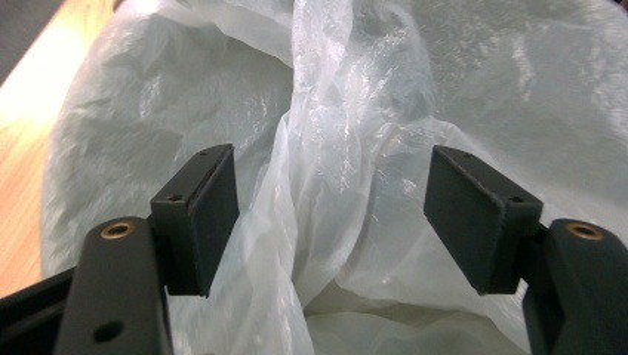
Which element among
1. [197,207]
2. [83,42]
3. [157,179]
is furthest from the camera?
[83,42]

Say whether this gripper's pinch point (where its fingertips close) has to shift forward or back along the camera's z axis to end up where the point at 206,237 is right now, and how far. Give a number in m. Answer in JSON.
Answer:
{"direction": "back", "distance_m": 0.026}

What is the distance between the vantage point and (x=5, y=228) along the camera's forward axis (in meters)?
0.309

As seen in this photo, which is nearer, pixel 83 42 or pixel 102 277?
pixel 102 277

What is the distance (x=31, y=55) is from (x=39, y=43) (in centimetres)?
1.7

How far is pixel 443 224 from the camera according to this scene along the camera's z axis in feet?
0.326

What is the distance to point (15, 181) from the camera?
0.323 metres

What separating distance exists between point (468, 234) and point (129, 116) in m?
0.121

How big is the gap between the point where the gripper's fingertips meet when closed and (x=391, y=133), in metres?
0.054

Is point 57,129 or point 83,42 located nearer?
point 57,129

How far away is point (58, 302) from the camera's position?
0.064 m

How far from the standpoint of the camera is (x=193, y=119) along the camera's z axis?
0.143 meters

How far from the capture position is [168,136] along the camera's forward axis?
5.27 inches

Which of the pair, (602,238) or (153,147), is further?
(153,147)

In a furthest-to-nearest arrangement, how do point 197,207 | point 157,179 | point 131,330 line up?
point 157,179
point 197,207
point 131,330

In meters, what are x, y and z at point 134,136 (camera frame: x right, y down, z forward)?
(-0.069, -0.016, 0.122)

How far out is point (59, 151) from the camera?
10.7 cm

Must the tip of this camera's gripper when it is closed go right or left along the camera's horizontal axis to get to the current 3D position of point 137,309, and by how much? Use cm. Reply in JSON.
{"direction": "left", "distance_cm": 3.3}

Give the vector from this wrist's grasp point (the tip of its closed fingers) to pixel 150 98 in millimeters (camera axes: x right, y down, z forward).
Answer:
(-68, -26, 17)

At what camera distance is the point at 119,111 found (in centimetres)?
11.5

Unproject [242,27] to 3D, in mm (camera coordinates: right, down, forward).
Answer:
(-31, -65, 138)

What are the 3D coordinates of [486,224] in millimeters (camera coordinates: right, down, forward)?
(42, 11, 79)

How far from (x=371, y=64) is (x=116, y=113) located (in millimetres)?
107

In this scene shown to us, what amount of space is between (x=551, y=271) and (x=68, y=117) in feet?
0.474

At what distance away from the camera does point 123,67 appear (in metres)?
0.117

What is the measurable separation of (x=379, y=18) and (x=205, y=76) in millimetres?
84
